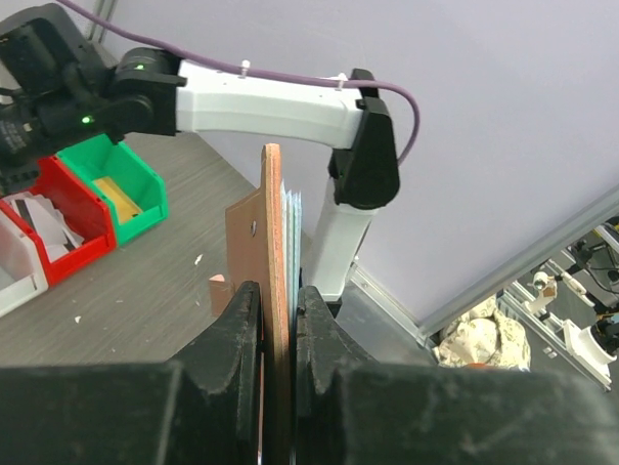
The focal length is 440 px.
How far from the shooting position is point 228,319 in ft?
0.345

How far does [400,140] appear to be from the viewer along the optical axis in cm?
86.3

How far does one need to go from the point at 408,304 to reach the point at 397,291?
0.039m

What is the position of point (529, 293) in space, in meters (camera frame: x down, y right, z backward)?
(0.187, 0.670, -1.388)

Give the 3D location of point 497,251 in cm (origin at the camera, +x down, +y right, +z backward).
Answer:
(3.7, 36.6, -88.5)

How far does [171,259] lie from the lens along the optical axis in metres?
0.724

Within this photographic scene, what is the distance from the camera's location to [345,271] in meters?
0.610

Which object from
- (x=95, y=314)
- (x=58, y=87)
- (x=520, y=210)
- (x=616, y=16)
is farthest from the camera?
(x=520, y=210)

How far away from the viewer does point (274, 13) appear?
849mm

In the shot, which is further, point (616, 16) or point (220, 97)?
point (616, 16)

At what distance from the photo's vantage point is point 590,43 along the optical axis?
699mm

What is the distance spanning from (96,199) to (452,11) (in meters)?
0.640

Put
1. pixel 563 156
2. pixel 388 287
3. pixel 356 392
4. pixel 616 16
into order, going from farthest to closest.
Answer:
pixel 388 287
pixel 563 156
pixel 616 16
pixel 356 392

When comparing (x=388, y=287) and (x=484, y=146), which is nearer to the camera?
(x=484, y=146)

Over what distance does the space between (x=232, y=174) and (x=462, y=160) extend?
475 millimetres

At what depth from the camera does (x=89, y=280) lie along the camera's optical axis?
612mm

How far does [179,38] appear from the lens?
940 mm

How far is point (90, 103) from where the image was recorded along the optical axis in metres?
0.390

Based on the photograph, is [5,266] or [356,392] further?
[5,266]

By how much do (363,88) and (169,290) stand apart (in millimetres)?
425

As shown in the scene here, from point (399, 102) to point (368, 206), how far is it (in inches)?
15.96

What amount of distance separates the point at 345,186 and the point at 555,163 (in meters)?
0.493

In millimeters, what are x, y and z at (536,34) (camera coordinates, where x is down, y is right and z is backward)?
(-313, 357, -718)
